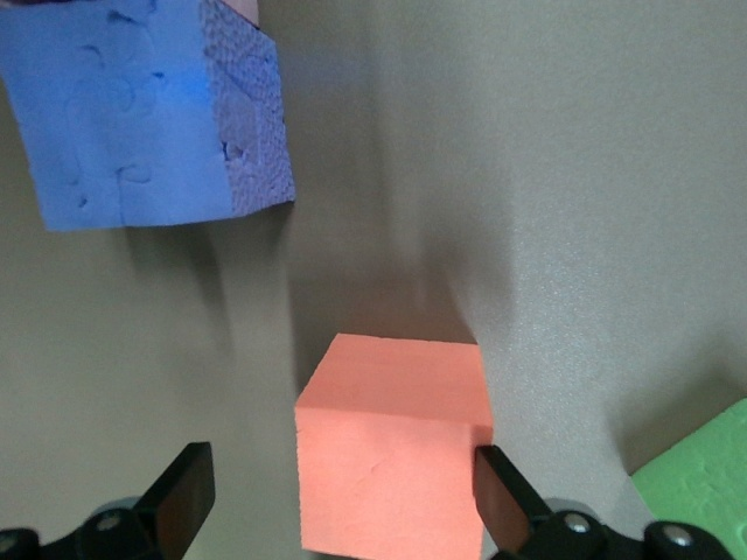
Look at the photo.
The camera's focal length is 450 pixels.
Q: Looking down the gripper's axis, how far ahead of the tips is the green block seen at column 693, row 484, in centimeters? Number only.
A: 0.5
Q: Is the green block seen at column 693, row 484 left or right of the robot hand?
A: right
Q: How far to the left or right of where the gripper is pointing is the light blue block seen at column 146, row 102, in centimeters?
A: left by 5.1
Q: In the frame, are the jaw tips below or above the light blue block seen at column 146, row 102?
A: Below
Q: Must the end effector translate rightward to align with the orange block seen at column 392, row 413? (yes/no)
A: Yes
